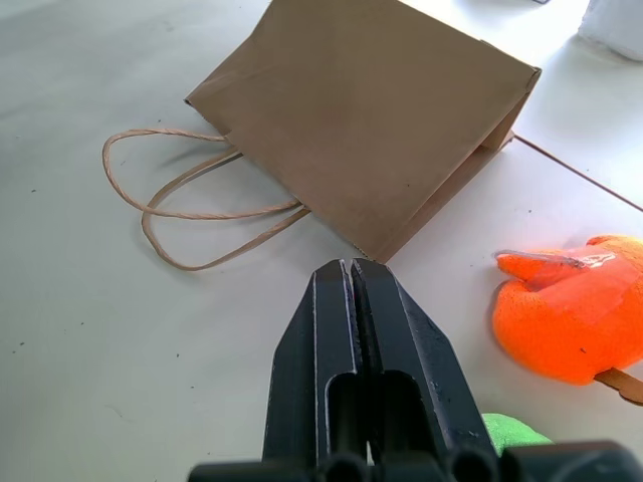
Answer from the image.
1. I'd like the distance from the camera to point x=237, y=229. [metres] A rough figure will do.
About 0.26 metres.
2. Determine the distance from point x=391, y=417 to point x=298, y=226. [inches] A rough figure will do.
About 8 inches.
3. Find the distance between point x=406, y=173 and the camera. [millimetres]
About 247 millimetres.
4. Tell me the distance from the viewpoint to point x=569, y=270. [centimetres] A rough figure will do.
About 20 centimetres.
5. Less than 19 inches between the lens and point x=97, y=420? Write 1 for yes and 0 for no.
1
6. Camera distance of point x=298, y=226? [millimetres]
About 263 millimetres.
